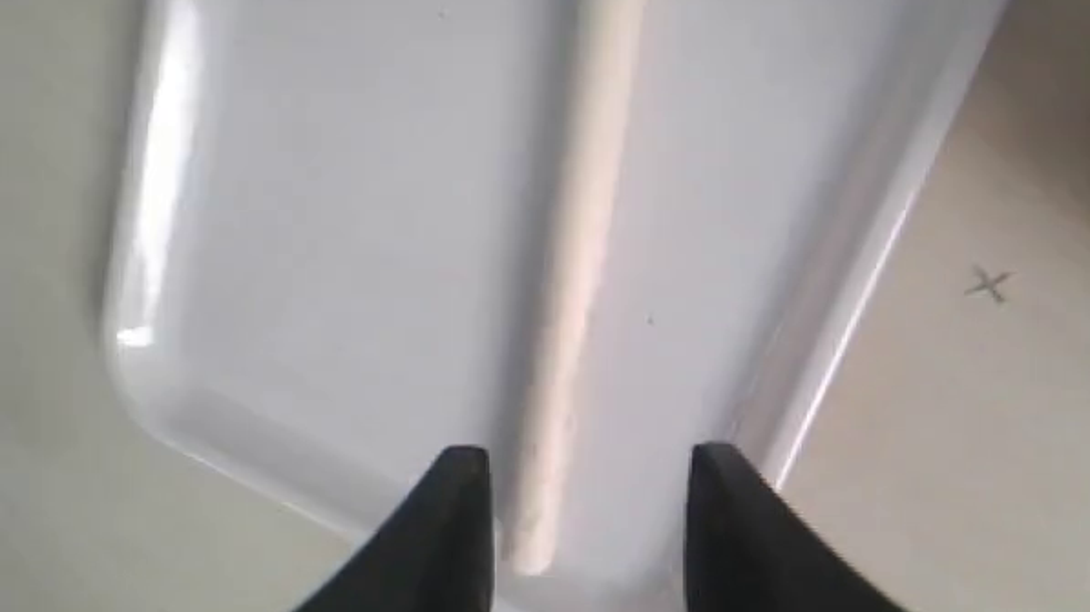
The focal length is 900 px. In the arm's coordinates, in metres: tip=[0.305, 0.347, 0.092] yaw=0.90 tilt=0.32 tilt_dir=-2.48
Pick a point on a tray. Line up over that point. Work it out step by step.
Tray: pixel (342, 165)
Spot straight below the gripper: (715, 288)
Gap right in the picture ≈ -0.101 m
Gap up in the picture ≈ 0.022 m
Picture right, in the arm's axes = (cos(yaw), sin(yaw)) = (cos(0.90), sin(0.90)) = (0.622, 0.783)
Picture up, in the arm's axes = (-sin(yaw), cos(yaw)) = (-0.783, 0.622)
Move = gap right × picture right + gap up × picture up = -0.101 × (0.622, 0.783) + 0.022 × (-0.783, 0.622) = (-0.080, -0.065) m
Goal = tip + move = (0.305, 0.347) + (-0.080, -0.065) = (0.225, 0.282) m
Length of the move = √((-0.080)² + (-0.065)²) = 0.103 m
Lined up before the move (within 0.02 m)? 0.103 ≥ 0.02, so no
